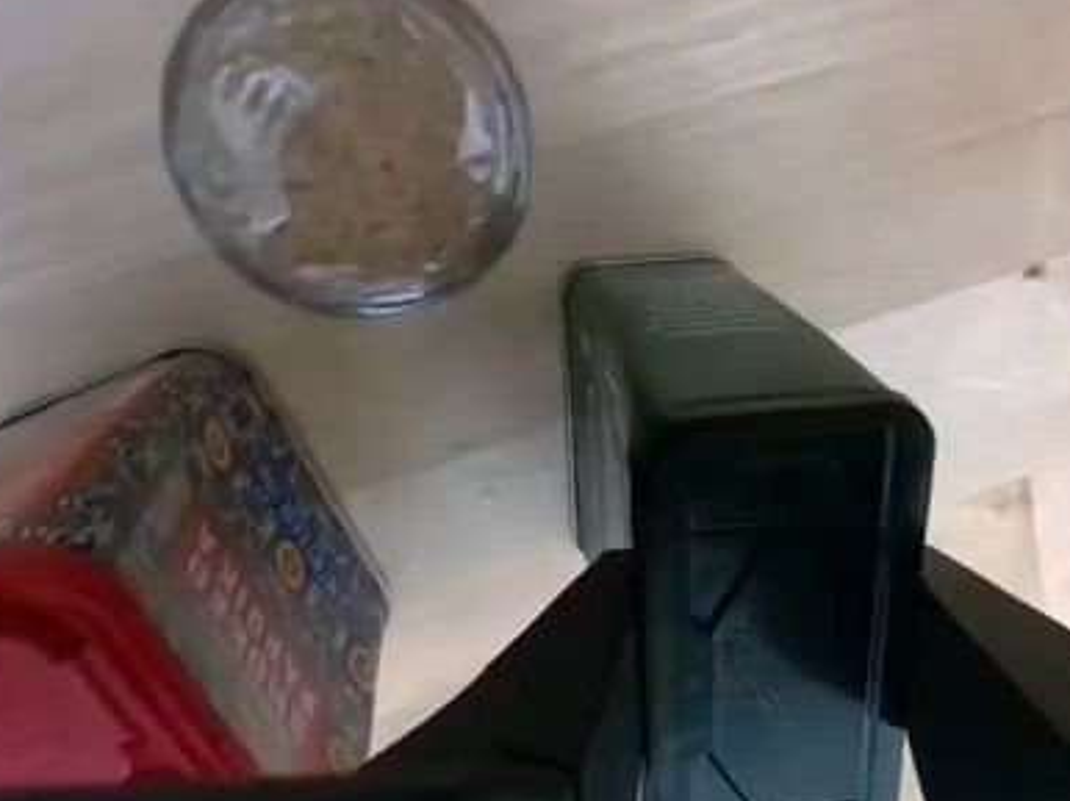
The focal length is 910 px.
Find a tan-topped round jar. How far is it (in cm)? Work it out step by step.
Pixel: (350, 128)
Edge pixels: (162, 131), (530, 131)
Apparent size = 530 - 162 = 368 px
Real size ≈ 3.6 cm
Distance from the camera = focal length · real size / apparent size = 910 · 3.6 / 368 = 8.9 cm
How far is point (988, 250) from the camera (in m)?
0.176
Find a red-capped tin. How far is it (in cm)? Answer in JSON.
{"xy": [45, 661], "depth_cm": 7.8}
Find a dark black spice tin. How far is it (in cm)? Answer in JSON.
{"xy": [758, 552], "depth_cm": 8.8}
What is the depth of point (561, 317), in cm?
16.0
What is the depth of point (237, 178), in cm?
8.7
